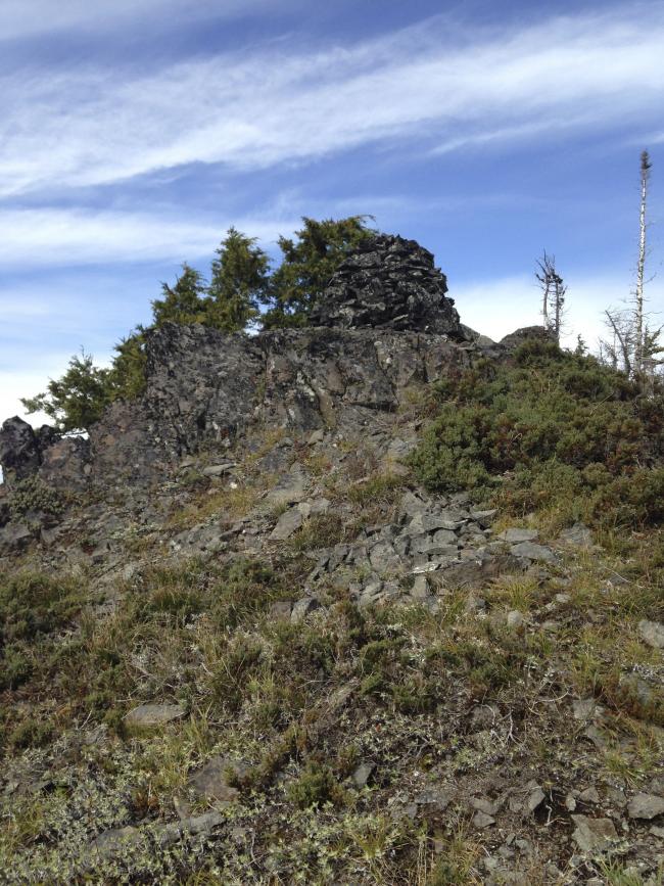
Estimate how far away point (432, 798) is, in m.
5.082
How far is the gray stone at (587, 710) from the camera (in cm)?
567.2
